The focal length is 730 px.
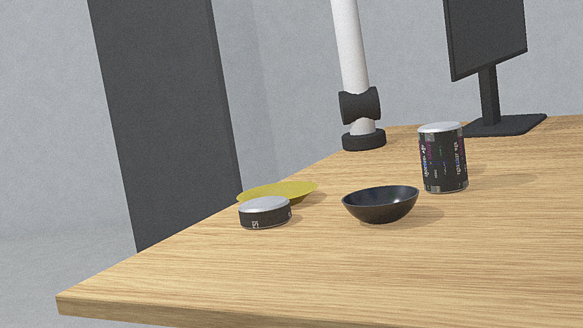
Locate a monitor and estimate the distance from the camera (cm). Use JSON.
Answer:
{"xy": [481, 49], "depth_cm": 160.4}

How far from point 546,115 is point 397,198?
746 millimetres

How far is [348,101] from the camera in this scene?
1674mm

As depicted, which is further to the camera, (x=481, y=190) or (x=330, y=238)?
(x=481, y=190)

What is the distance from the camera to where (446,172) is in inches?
47.02

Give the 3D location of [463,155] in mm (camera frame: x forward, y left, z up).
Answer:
(1204, -283, 13)

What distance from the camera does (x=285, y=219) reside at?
117.0cm

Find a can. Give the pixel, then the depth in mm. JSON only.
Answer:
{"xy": [443, 157], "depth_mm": 1190}

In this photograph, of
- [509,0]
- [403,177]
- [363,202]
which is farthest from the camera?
[509,0]

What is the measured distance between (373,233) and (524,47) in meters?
1.018

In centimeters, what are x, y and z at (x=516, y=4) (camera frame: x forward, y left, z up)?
(182.2, -56.1, 39.7)

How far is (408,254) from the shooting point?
94.6 cm

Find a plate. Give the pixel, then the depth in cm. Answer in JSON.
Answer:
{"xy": [280, 190], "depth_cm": 137.0}

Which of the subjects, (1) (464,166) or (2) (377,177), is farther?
(2) (377,177)

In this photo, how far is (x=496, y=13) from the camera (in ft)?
5.545

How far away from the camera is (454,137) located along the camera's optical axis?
1187mm

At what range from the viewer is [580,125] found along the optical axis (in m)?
1.592

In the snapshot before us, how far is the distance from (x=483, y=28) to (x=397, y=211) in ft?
2.347

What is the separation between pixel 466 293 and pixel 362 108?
0.922 meters

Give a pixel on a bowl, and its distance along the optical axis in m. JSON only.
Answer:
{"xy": [381, 198], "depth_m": 1.162}

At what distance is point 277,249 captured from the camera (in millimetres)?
1049
